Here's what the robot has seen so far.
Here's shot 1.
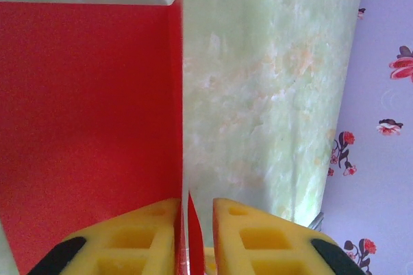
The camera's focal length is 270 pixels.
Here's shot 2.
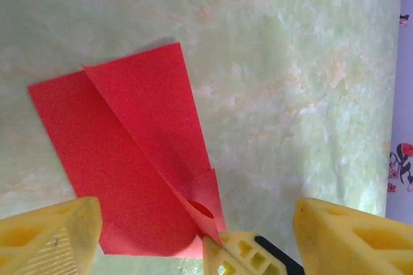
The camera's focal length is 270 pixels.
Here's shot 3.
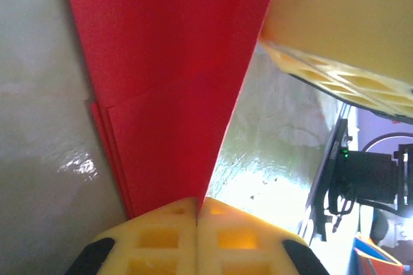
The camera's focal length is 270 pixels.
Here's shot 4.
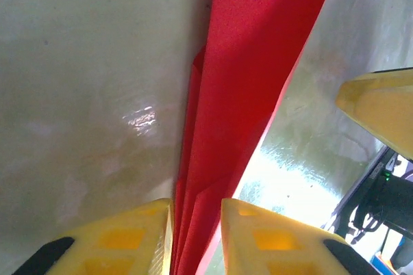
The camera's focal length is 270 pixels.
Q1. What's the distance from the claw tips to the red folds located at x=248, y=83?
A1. 5.0 cm from the fingertips.

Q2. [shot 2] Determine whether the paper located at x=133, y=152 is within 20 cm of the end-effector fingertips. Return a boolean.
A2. true

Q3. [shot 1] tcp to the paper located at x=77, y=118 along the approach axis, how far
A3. The paper located at x=77, y=118 is 2.8 cm ahead.

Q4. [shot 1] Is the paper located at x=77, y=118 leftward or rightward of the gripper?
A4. The paper located at x=77, y=118? left.

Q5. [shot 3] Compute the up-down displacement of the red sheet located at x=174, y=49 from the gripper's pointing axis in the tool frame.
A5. Offset is 4.6 cm up.

